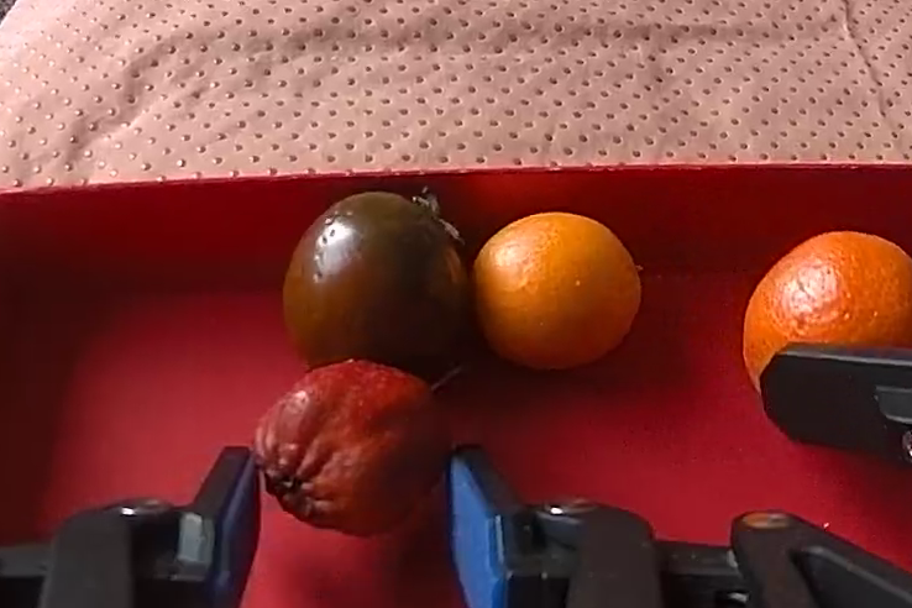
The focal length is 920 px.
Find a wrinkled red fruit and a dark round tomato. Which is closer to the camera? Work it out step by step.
Wrinkled red fruit: at (352, 445), depth ≈ 14.6 cm
Dark round tomato: at (377, 276), depth ≈ 17.6 cm
Depths: 14.6 < 17.6
Closer: wrinkled red fruit
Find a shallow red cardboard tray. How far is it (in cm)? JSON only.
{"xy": [87, 350], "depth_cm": 20.3}
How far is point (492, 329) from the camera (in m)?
0.18
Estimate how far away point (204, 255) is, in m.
0.21
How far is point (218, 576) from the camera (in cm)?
10.7
